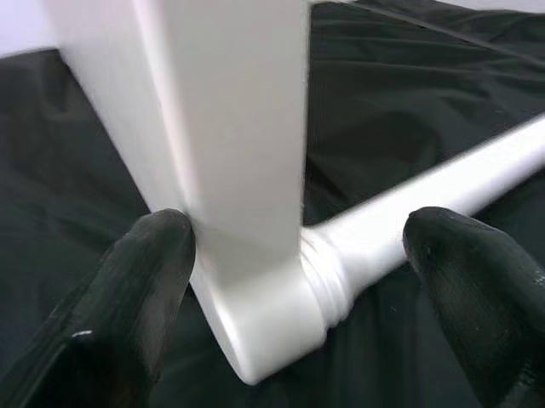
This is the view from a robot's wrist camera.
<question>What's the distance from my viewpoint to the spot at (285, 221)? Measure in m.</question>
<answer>about 0.108 m</answer>
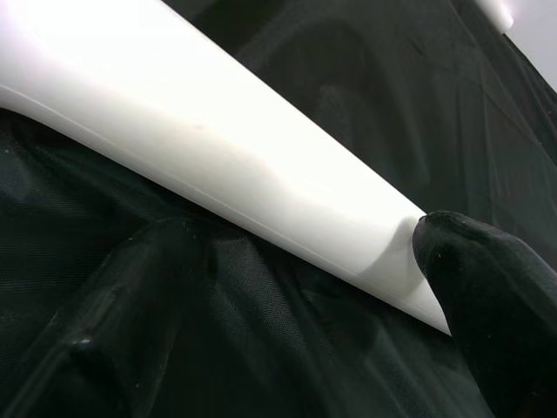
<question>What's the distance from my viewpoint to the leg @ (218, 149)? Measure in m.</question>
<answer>about 0.083 m</answer>
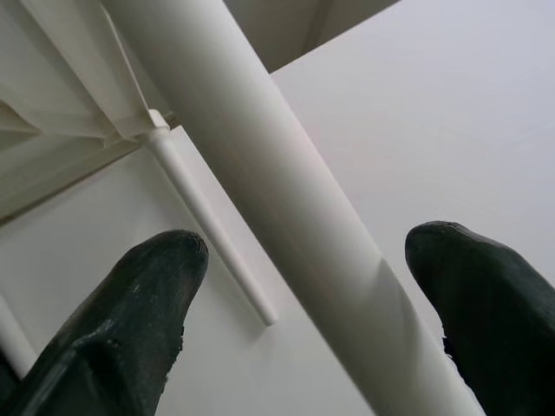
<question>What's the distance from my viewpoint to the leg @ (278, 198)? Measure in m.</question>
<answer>about 0.082 m</answer>
